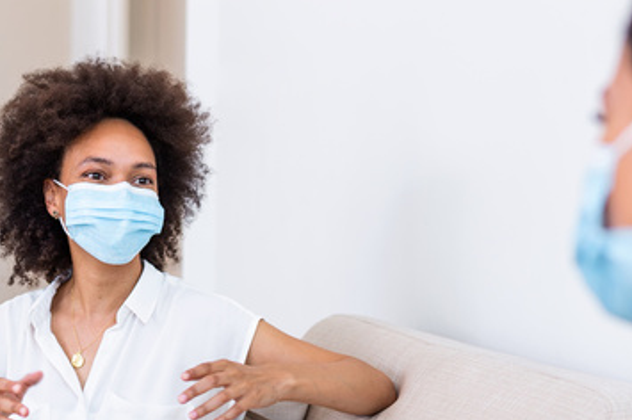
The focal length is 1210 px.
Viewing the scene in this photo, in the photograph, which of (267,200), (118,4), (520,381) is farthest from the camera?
(118,4)

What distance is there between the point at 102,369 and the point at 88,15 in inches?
89.2

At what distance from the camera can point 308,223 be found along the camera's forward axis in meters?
2.26

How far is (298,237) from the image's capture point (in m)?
2.31

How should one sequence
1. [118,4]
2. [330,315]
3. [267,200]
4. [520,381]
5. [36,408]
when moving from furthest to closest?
[118,4], [267,200], [330,315], [36,408], [520,381]

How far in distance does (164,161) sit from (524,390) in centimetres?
81

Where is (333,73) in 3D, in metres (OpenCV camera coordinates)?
(0.03, -0.24, 2.16)

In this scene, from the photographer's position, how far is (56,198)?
1805 millimetres

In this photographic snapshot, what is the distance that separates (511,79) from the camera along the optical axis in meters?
1.62

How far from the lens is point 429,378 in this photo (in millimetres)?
1495

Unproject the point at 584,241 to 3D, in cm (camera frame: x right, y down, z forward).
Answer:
(12, 1, 53)

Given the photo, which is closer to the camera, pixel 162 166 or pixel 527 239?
pixel 527 239

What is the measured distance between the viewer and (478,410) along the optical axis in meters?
1.36

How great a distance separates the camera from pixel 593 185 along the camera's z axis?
21.0 inches

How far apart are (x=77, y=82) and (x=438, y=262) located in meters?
0.61

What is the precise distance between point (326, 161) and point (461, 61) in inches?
19.3

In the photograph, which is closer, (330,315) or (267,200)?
(330,315)

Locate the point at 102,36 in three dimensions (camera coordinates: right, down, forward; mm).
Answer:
(-639, -517, 3655)

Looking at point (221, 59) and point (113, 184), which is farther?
point (221, 59)

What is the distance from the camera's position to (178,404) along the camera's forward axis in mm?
1639

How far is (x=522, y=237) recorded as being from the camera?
5.24 feet

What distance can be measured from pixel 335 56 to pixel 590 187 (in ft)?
5.39

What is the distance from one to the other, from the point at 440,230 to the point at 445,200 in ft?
0.15
